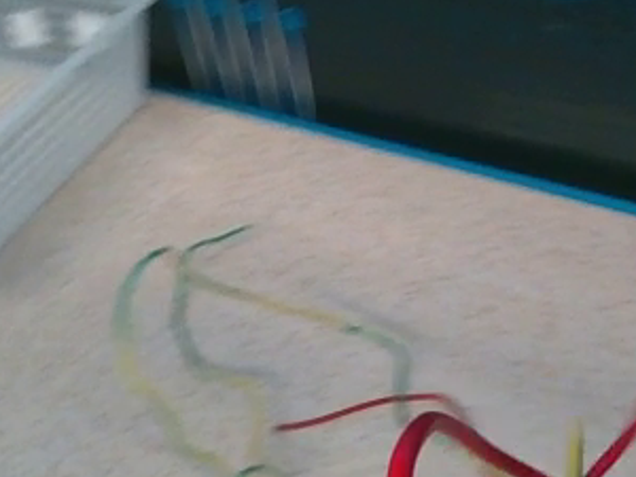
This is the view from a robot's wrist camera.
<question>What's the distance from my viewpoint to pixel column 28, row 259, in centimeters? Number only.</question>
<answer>61.9</answer>
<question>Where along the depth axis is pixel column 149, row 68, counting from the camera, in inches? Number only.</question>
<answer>30.3</answer>
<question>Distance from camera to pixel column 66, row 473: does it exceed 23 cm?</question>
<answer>yes</answer>
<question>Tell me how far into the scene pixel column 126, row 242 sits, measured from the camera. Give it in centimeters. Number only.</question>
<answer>61.5</answer>
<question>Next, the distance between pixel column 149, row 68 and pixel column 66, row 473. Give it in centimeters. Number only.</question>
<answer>40.5</answer>
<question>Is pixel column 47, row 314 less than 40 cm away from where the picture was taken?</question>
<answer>no</answer>
